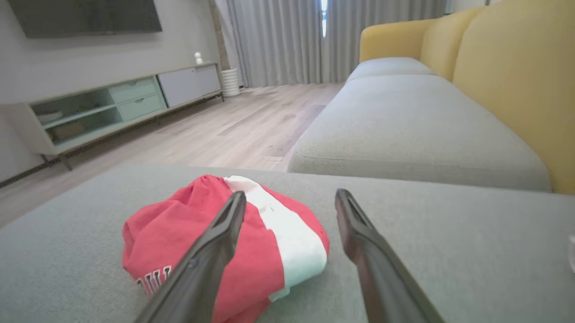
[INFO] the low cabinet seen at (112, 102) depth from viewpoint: 175 centimetres
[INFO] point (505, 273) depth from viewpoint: 19 centimetres
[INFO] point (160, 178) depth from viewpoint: 44 centimetres
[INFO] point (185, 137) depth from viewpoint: 187 centimetres
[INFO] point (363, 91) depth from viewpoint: 94 centimetres
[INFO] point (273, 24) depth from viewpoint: 325 centimetres
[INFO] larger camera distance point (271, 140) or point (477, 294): Point (271, 140)
